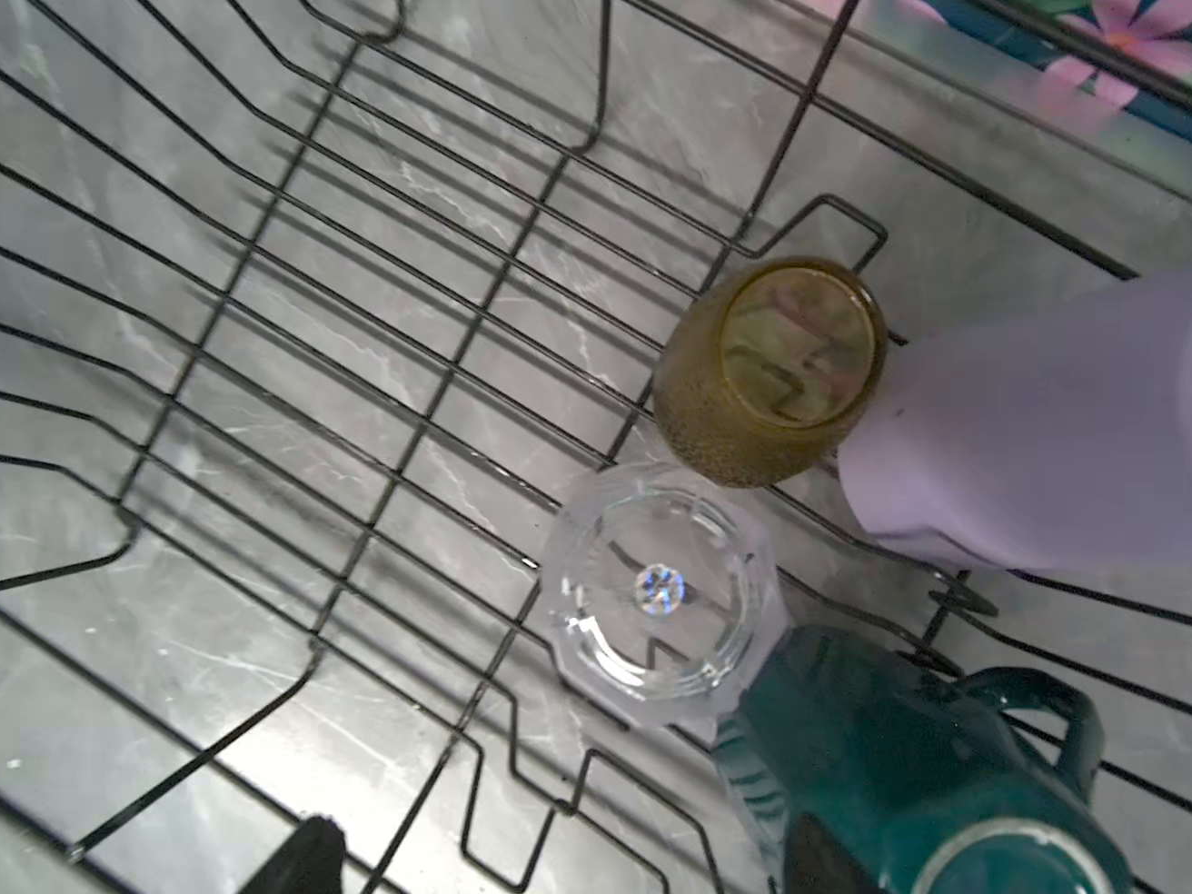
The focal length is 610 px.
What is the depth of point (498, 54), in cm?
29.3
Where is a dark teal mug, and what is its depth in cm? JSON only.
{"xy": [856, 740], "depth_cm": 16.7}
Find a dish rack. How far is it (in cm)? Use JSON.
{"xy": [372, 71], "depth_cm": 29.7}
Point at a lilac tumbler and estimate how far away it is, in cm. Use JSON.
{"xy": [1165, 419], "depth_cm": 12.3}
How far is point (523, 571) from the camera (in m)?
0.284
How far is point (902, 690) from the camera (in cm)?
18.6
